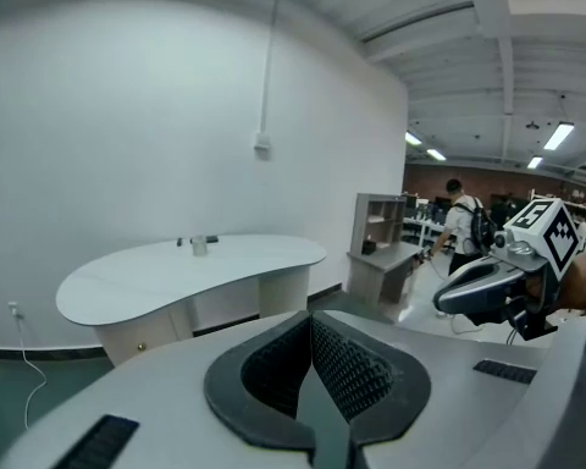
- If I drew a straight line from the point at 254,244 to the point at 446,286, how long would it be in cm? Roughly is fine. Answer in a sentence.
- In the real scene, the point at 254,244 and the point at 446,286 are separated by 91 cm, point to point.
- need distance the small container located at 200,246 to the table located at 155,281
[cm] Roughly is fine. Answer in a sentence.
- The distance from the small container located at 200,246 to the table located at 155,281 is 26 cm.
- Who's farther from the camera here, the small container located at 200,246 or the table located at 155,281? Answer in a sentence.
- In this photo, of the small container located at 200,246 and the table located at 155,281, the more distant one is the small container.
- How distant is the point at 195,117 from the point at 256,243 in cm? Roughly is fine. Answer in a sentence.
- The distance separating the point at 256,243 and the point at 195,117 is roughly 78 cm.
- How far back from the lens is the point at 241,202 in cm? Roughly is fine. Answer in a sentence.
- The distance from the camera to the point at 241,202 is 113 cm.
- How much more distant from the viewpoint is the point at 256,243 than the point at 446,286 in cm? Roughly is fine. Answer in a sentence.
- Compared with the point at 446,286, the point at 256,243 is farther from the lens by 84 cm.
- If I drew a straight line from the point at 241,202 to the point at 415,177, how long would it be in cm? Roughly is fine. Answer in a sentence.
- The straight-line distance between the point at 241,202 and the point at 415,177 is 534 cm.
